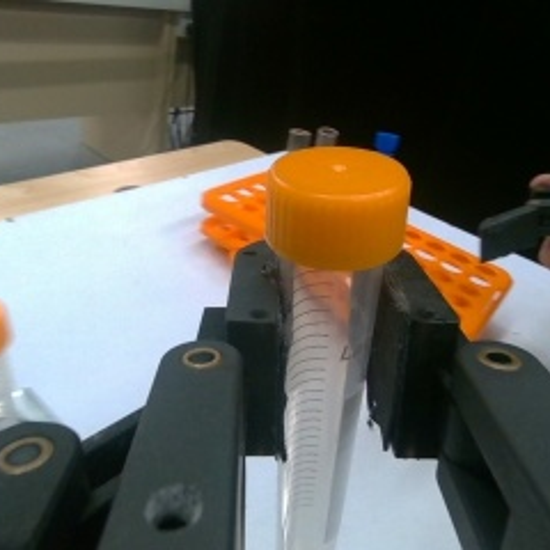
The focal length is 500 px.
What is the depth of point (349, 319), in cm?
7.9
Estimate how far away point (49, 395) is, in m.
0.279
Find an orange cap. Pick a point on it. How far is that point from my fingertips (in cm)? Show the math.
Where the fingertips would meet: at (310, 307), depth ≈ 11.4 cm
Orange cap: at (338, 186), depth ≈ 7.1 cm
Ahead = object depth − fingertip depth = 7.1 − 11.4 = -4.3 cm
Right of the fingertips ≈ 0.0 cm
Down from the fingertips ≈ -2.0 cm
Distance = √(ahead² + right² + down²) = √((-4.3)² + 0.0² + (-2.0)²) = 4.7 cm
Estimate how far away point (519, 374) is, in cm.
6.7
